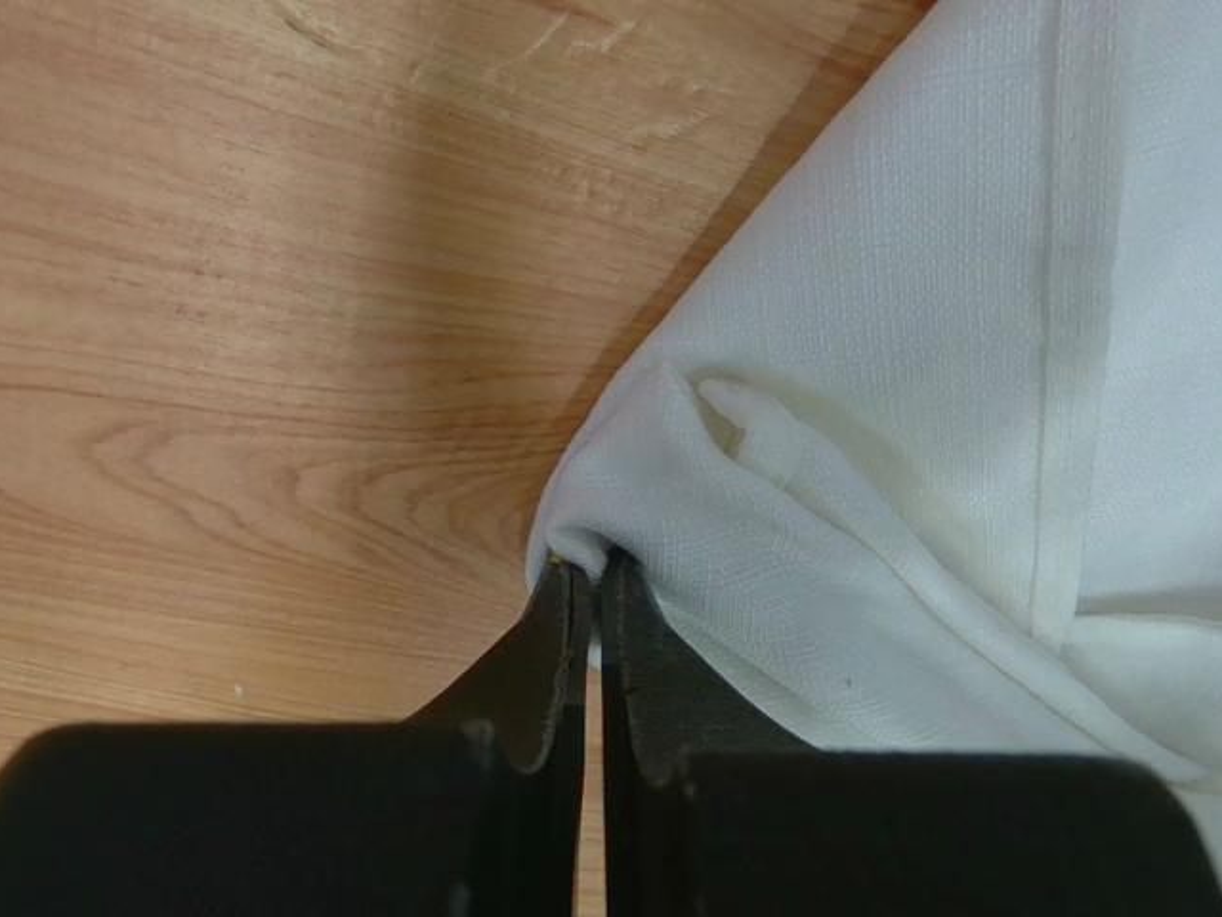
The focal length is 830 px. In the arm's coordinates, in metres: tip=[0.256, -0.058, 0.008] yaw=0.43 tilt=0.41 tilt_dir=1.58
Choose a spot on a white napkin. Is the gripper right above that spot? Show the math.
White napkin: pixel (982, 459)
Spot straight below the gripper: (590, 543)
Gap right in the image: about 0.072 m
Gap up in the image: about 0.016 m
Image right, in the arm's axes = (cos(yaw), sin(yaw)) = (cos(0.43), sin(0.43)) = (0.909, 0.417)
Image up, in the arm's axes = (-sin(yaw), cos(yaw)) = (-0.417, 0.909)
Move = gap right * image right + gap up * image up = 0.072 * (0.909, 0.417) + 0.016 * (-0.417, 0.909) = (0.059, 0.045) m
New position = tip + move = (0.256, -0.058) + (0.059, 0.045) = (0.315, -0.013) m
Distance to move = sqrt(0.059^2 + 0.045^2) = 0.074 m
Lined up (within 0.02 m)? 0.074 >= 0.02, so no
